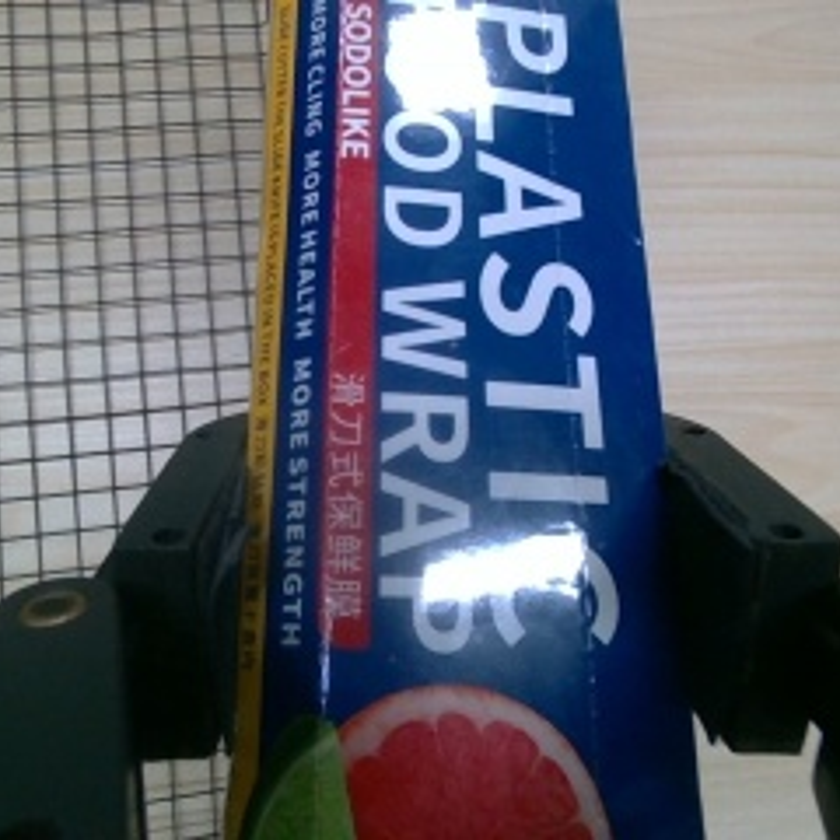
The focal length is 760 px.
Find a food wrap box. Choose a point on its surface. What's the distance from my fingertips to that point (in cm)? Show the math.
Where the fingertips would meet: at (436, 470), depth ≈ 11.4 cm
Food wrap box: at (460, 708), depth ≈ 7.6 cm
Ahead = object depth - fingertip depth = 7.6 - 11.4 = -3.8 cm
Right of the fingertips ≈ -0.1 cm
Down from the fingertips ≈ 2.2 cm
Distance = sqrt(ahead^2 + right^2 + down^2) = sqrt((-3.8)^2 + (-0.1)^2 + 2.2^2) = 4.4 cm
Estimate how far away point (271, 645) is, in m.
0.079
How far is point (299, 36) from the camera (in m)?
0.099
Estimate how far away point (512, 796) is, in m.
0.074
